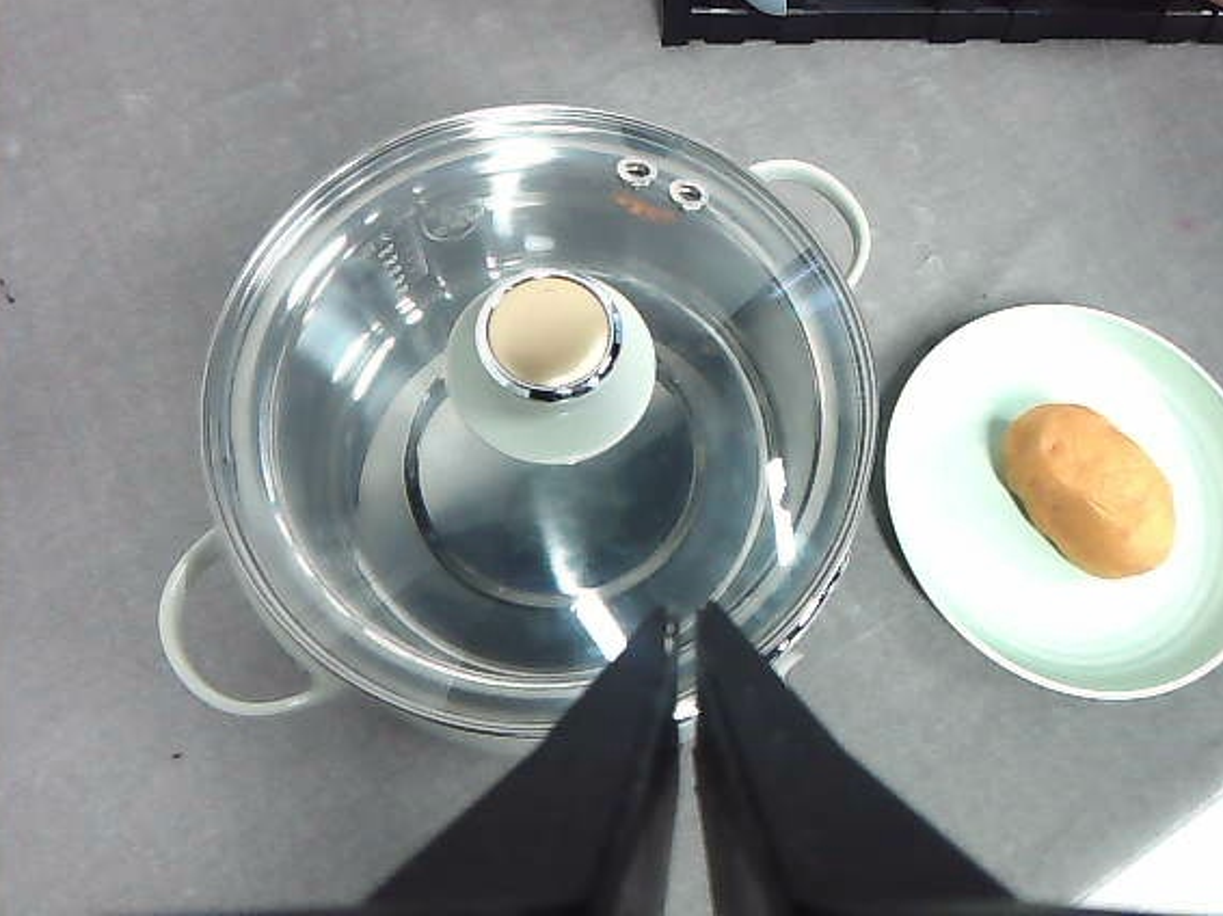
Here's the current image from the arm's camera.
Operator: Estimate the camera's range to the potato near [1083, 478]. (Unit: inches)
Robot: 18.5 in.
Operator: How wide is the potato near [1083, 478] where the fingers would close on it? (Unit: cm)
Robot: 6.2 cm.
